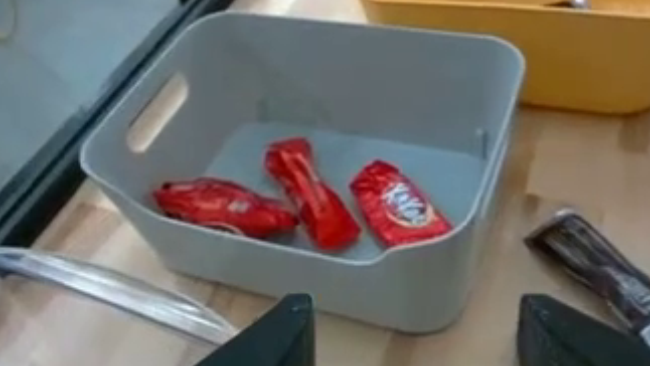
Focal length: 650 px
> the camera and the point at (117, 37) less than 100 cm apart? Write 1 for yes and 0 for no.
0
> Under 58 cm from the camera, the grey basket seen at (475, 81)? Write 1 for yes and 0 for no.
1
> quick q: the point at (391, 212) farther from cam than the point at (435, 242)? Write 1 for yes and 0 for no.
1
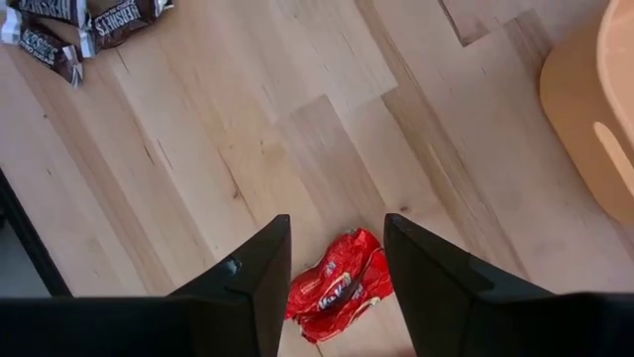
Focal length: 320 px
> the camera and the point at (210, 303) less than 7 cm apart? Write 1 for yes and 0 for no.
1
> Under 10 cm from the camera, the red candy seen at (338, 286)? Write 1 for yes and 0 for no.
0
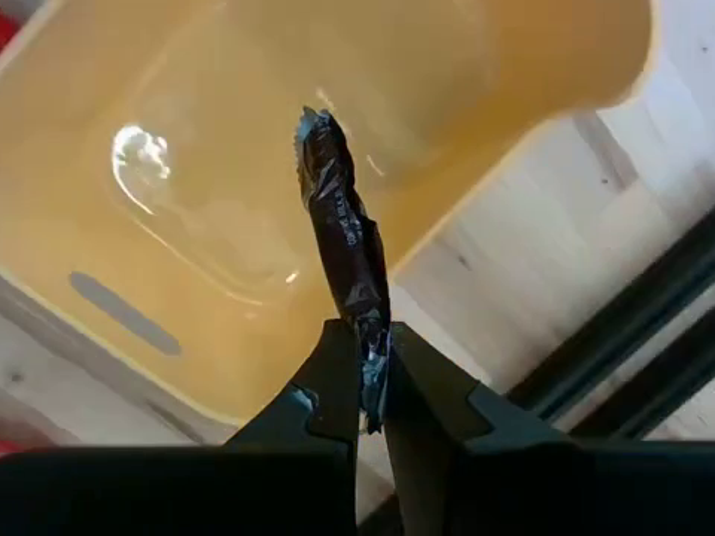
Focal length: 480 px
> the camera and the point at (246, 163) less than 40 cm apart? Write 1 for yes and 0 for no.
1
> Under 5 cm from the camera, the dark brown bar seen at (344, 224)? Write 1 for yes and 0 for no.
0
